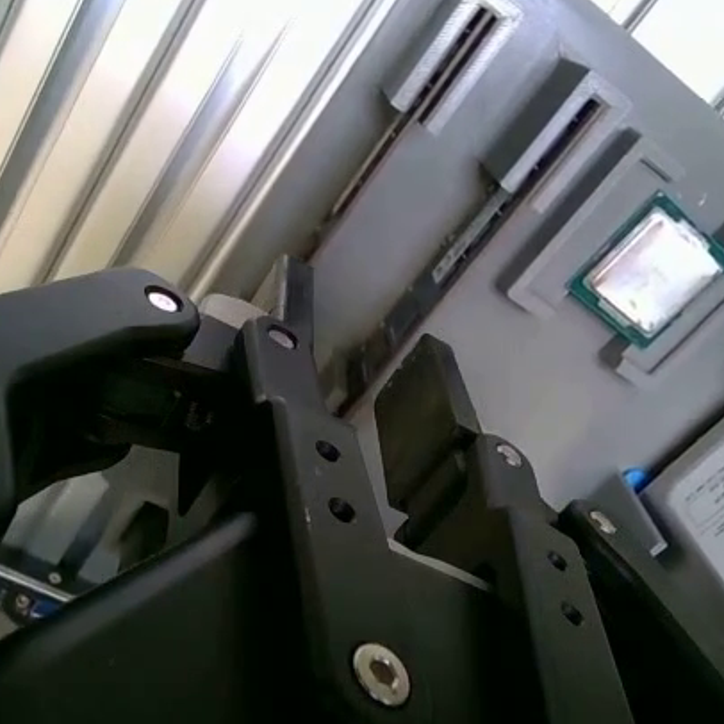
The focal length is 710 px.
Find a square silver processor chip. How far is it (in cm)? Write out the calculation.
Location: (660, 264)
Opposite edges: (616, 311), (697, 231)
Apparent span = √((697 - 616)² + (311 - 231)²) = 114 px
Real span ≈ 3.2 cm
Distance from the camera = focal length · real span / apparent span = 710 · 3.2 / 114 = 19.9 cm
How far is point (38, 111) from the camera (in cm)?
20.0
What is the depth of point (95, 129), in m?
0.202
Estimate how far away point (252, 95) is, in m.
0.198
